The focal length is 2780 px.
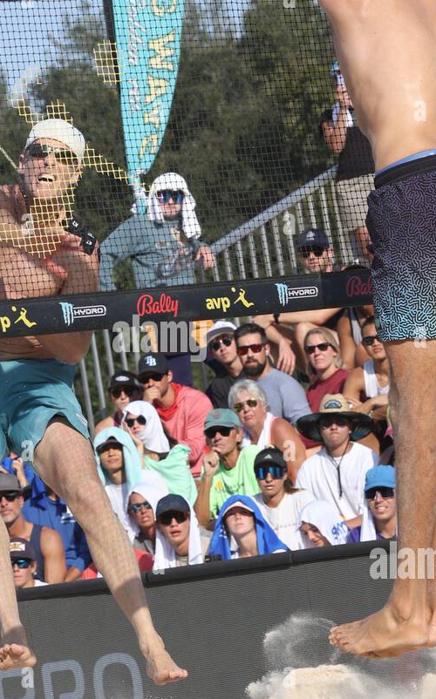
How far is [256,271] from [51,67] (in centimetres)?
193

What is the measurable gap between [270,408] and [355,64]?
840cm

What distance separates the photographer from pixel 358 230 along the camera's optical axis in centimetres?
1322

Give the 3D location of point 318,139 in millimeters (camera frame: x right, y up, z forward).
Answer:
(480, 1004, 13274)

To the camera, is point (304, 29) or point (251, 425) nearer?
point (304, 29)

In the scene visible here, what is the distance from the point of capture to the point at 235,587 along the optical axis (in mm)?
15523

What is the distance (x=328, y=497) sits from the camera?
54.7 ft

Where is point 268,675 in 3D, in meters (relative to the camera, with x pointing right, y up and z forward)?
(0.28, -1.82, 15.57)

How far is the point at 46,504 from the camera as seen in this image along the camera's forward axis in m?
18.2

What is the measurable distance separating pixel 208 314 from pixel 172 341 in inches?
267

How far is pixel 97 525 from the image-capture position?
37.3 ft

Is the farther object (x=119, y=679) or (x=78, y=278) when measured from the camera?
(x=119, y=679)

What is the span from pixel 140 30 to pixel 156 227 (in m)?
0.94

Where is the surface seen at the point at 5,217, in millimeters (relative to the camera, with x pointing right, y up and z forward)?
(-902, 561, 11803)

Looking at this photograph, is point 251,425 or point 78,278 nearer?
point 78,278

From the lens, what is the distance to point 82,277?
40.2 ft

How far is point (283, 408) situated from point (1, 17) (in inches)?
260

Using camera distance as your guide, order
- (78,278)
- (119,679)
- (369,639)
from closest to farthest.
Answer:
(369,639) → (78,278) → (119,679)

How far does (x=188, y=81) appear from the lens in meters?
14.3

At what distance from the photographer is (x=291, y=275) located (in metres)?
12.5

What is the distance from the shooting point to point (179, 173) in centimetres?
1284

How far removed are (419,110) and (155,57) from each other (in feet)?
10.3

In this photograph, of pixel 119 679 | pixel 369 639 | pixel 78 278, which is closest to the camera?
pixel 369 639
